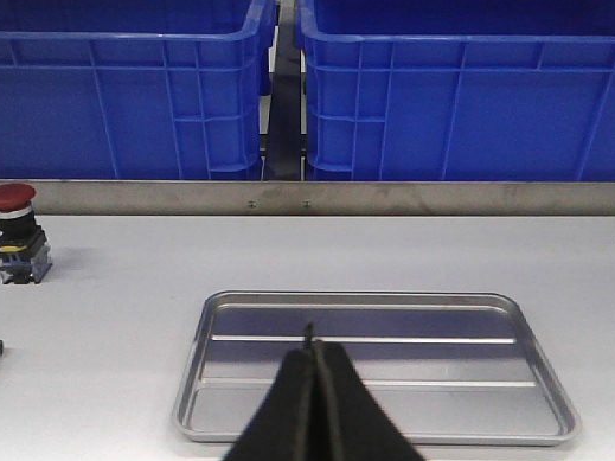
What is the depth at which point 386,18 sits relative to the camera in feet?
2.456

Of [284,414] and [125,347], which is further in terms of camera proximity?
[125,347]

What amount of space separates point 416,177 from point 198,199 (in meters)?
0.217

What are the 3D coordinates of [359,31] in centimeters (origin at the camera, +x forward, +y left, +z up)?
(75.8, -6.8, 25.9)

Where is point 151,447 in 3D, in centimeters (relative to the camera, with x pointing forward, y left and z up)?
(32.4, 8.7, -12.0)

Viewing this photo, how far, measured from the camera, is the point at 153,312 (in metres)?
0.438

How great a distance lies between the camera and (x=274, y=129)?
657mm

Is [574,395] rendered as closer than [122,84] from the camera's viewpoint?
Yes

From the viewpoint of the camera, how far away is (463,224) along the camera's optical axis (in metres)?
0.564

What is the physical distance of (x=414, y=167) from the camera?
564mm

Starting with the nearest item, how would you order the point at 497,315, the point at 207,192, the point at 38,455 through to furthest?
the point at 38,455, the point at 497,315, the point at 207,192

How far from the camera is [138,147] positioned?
1.837 feet

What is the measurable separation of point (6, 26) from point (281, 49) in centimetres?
36.2

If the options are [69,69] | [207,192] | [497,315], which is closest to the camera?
[497,315]

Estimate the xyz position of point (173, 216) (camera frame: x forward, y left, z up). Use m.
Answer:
(0.583, 0.134, 0.014)

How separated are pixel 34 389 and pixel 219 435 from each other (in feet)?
0.415

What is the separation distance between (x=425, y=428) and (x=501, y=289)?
0.554 feet

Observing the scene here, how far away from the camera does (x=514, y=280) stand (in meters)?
0.478

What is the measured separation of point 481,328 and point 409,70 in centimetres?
22.9

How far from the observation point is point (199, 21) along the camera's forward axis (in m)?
0.753

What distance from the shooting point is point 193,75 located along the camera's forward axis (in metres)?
0.514

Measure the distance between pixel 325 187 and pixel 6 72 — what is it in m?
0.303

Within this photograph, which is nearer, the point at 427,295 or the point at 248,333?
the point at 248,333
